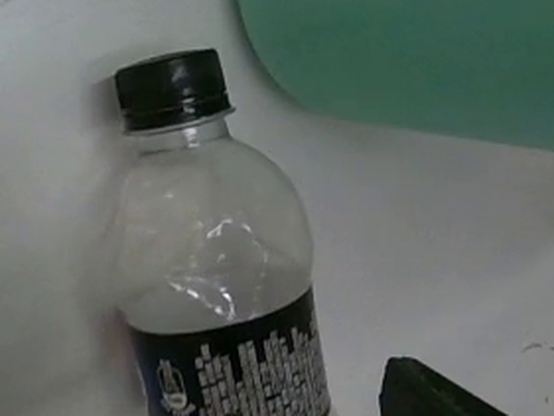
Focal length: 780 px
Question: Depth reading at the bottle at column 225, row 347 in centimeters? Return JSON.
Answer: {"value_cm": 20.7}

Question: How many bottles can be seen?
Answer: There is one bottle.

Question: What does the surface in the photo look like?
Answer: A plain whitish-grey surface

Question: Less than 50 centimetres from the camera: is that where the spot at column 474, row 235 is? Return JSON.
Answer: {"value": true}

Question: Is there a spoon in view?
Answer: No, there isn't.

